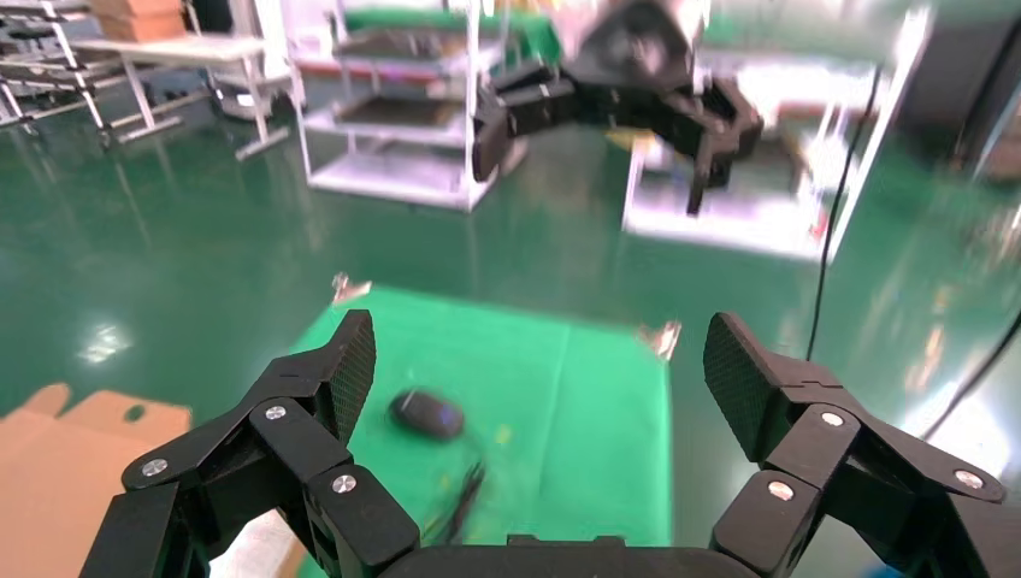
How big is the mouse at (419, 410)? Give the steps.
Actual size ~ 9.9 cm
Endpoints: (393, 400), (462, 428)
Apparent size = sqrt((462 - 393)**2 + (428 - 400)**2) = 74 px
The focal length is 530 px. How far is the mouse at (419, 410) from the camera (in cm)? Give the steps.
Distance from the camera = focal length * actual size / apparent size = 530 * 9.9 / 74 = 70.9 cm
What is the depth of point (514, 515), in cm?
59.0
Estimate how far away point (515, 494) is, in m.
0.610
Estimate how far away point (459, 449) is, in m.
0.652
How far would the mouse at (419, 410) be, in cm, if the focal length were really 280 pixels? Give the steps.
Distance from the camera = focal length * actual size / apparent size = 280 * 9.9 / 74 = 37.5 cm
